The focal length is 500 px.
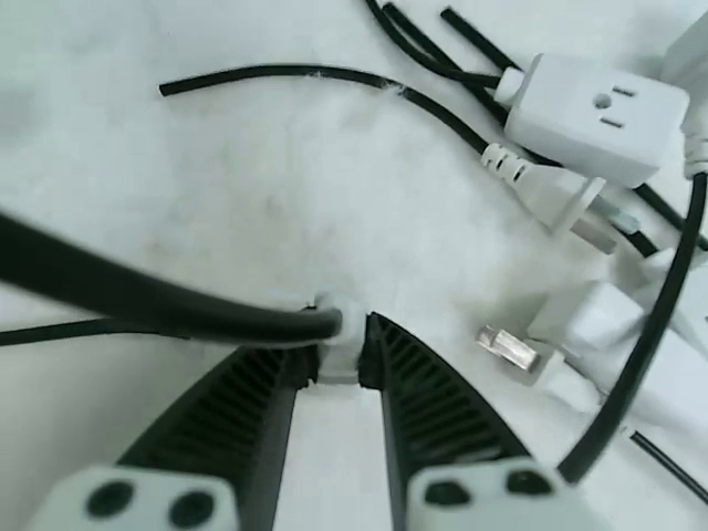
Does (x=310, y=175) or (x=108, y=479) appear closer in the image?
(x=108, y=479)

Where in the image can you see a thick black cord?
(167,293)

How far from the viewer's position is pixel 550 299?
16.1cm

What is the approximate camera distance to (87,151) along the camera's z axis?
187mm

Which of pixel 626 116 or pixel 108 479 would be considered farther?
pixel 626 116

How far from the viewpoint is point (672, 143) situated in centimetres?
15.4

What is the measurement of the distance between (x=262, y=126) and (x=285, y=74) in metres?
0.022

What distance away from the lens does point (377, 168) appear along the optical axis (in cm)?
18.2

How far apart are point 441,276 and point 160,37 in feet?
0.470

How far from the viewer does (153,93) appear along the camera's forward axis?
0.631 ft

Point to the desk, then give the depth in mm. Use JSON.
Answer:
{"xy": [256, 188], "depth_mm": 182}

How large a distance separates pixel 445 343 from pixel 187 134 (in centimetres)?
12.0

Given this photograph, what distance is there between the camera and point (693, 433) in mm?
139

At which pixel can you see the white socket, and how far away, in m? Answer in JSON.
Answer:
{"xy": [593, 116], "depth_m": 0.158}

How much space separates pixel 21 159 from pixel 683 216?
0.239 metres

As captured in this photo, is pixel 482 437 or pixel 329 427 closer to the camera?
pixel 482 437

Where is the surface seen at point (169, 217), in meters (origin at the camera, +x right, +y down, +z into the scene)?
(-0.064, -0.015, 0.180)

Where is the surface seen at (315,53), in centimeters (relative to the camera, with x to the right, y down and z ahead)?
(-1.2, -7.9, 19.4)

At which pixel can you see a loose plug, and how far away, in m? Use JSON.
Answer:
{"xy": [553, 196], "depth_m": 0.162}

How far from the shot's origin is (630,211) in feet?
0.576

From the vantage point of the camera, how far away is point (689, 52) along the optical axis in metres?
0.168
